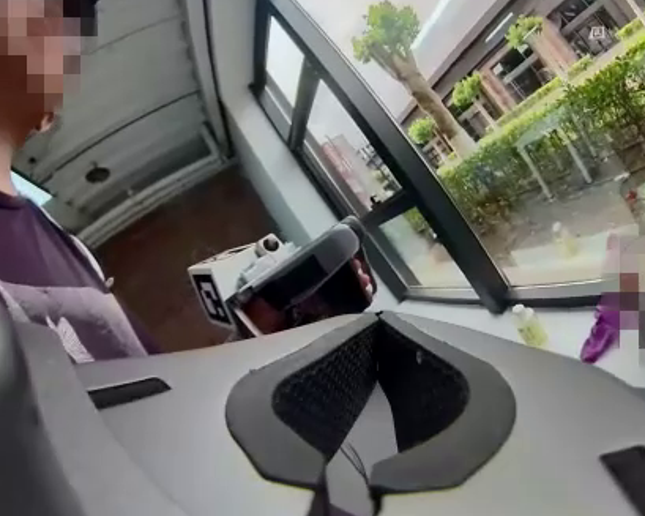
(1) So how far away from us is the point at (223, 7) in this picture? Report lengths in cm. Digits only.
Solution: 82.7
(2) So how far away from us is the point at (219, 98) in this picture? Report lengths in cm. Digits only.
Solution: 155.9
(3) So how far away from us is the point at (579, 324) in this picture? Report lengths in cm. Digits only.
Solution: 48.4
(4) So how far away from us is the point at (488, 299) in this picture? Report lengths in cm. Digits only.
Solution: 84.3
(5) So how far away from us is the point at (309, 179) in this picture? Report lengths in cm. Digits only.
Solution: 158.6
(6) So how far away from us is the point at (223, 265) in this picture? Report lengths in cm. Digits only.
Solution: 21.3
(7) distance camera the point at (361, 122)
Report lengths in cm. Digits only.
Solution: 78.0
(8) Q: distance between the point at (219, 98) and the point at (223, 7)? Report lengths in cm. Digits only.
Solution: 77.3
